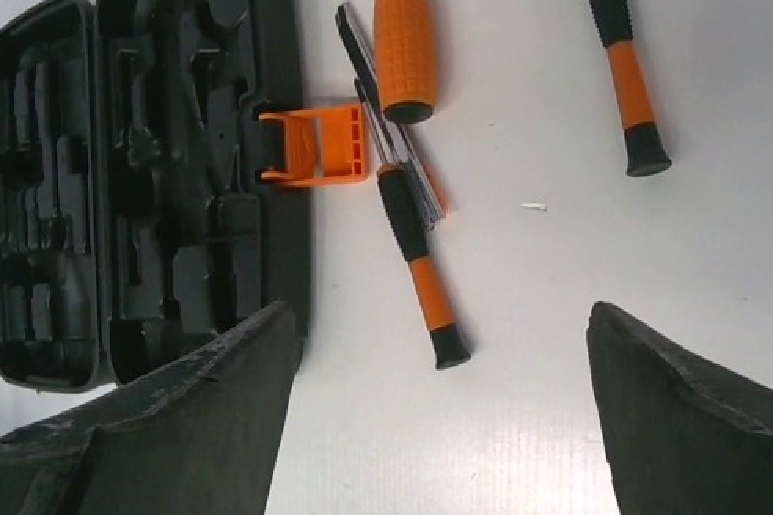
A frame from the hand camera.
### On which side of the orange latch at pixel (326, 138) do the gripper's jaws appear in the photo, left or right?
Right

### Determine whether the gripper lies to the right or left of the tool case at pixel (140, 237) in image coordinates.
Right

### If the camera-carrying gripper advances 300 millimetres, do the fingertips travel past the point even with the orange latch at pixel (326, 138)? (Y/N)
Y

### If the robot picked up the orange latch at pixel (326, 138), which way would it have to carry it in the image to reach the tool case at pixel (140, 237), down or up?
Down

